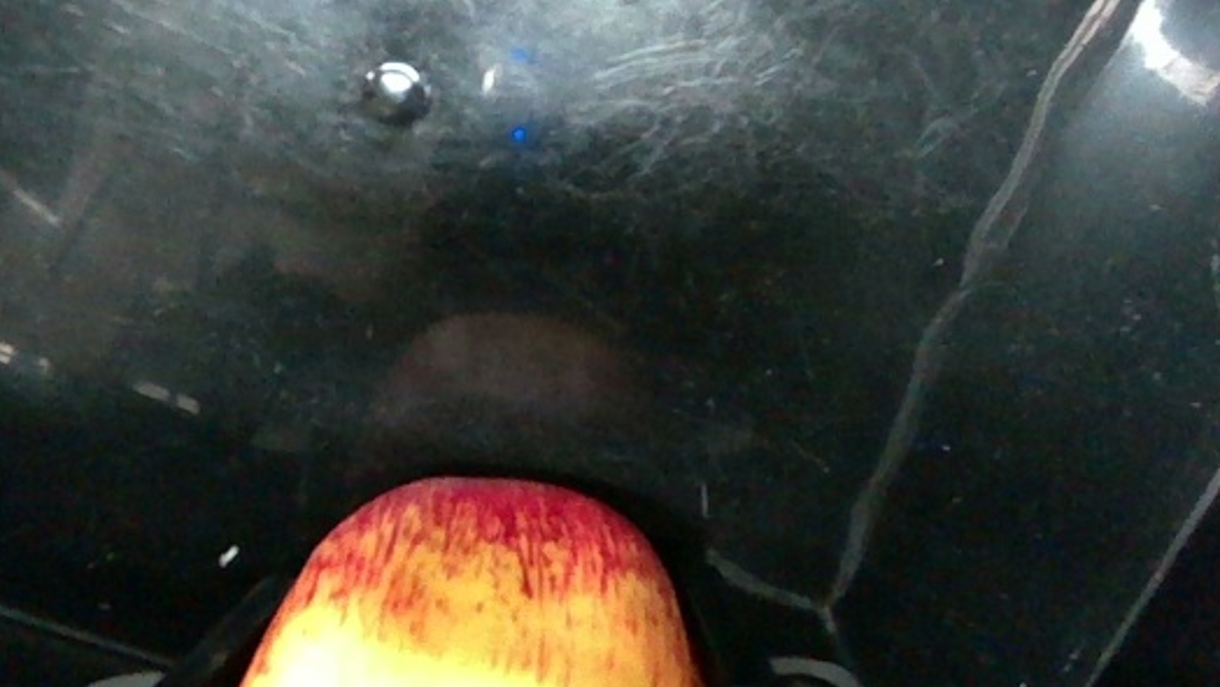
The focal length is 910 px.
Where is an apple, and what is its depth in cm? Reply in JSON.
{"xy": [478, 648], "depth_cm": 10.6}
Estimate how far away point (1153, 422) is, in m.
0.147
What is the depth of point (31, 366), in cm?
14.7
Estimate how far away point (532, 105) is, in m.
0.135
